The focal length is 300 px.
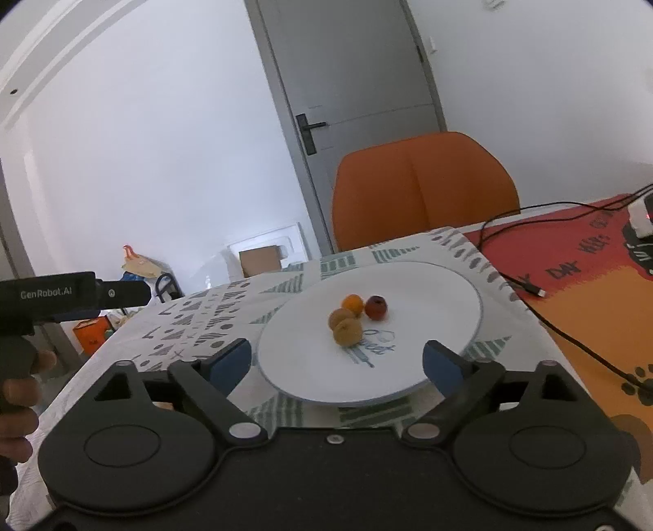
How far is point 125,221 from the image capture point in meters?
1.713

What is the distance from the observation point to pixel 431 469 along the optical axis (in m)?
0.045

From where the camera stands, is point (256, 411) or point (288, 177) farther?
point (288, 177)

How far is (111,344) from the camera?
1.513 feet

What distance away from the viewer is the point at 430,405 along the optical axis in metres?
0.205

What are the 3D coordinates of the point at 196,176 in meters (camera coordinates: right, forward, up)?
(-0.828, 1.627, 0.557)

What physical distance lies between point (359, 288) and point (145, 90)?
1.974m

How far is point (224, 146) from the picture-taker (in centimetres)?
156.5

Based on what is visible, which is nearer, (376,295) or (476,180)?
(376,295)

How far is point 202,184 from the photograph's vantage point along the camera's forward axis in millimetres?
1648

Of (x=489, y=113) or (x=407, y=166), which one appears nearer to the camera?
(x=407, y=166)

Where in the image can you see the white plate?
(318, 368)

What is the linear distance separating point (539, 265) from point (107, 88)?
2403mm

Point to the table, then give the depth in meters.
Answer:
(196, 327), 0.423 meters

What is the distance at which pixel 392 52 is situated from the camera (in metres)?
1.363

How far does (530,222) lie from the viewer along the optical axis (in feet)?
1.442

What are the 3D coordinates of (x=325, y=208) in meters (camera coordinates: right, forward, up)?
(-0.061, 1.708, 0.351)

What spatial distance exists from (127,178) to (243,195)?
858mm

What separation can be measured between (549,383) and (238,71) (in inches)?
73.16
